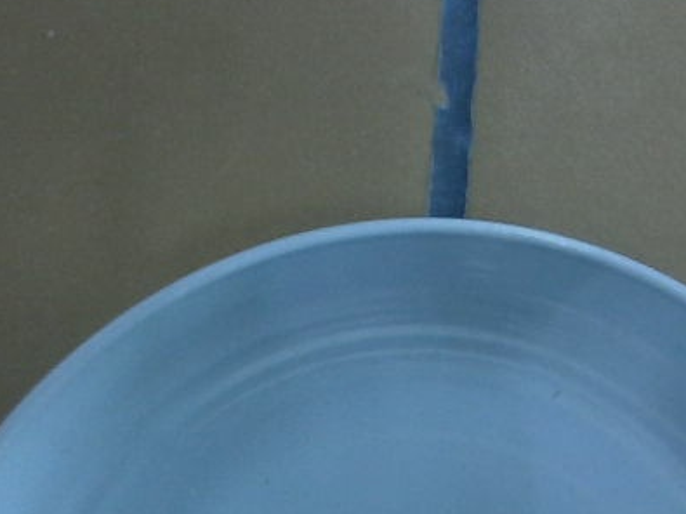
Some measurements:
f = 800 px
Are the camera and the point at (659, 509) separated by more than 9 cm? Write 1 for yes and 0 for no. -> 1
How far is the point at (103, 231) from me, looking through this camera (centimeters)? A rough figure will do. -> Looks like 18 cm.
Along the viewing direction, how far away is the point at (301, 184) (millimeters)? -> Roughly 190 mm from the viewpoint.
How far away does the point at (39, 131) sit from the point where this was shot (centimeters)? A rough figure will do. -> Depth: 19 cm.
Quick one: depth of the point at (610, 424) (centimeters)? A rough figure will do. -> The camera is 18 cm from the point at (610, 424).
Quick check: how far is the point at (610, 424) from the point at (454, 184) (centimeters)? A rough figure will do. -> Just about 7 cm.
